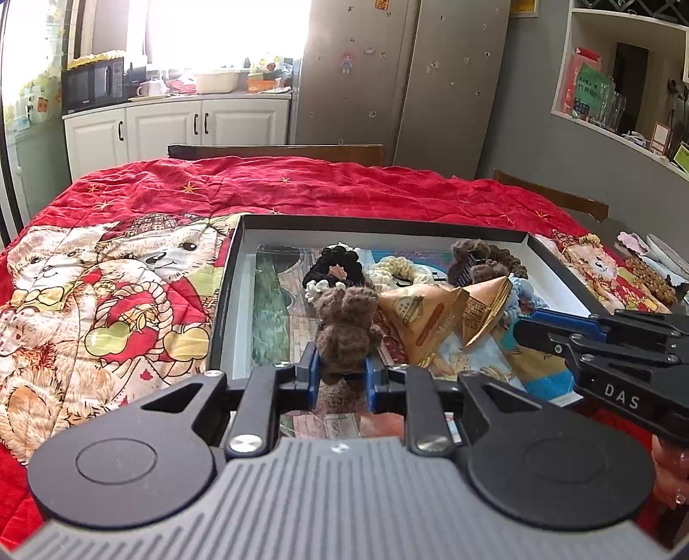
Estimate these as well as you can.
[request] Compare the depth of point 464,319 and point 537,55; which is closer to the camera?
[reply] point 464,319
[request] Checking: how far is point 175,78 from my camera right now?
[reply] 57.1 inches
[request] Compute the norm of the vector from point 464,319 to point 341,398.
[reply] 4.1 inches
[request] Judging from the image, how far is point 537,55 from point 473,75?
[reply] 13.4 inches
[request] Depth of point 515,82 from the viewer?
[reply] 45.5 inches
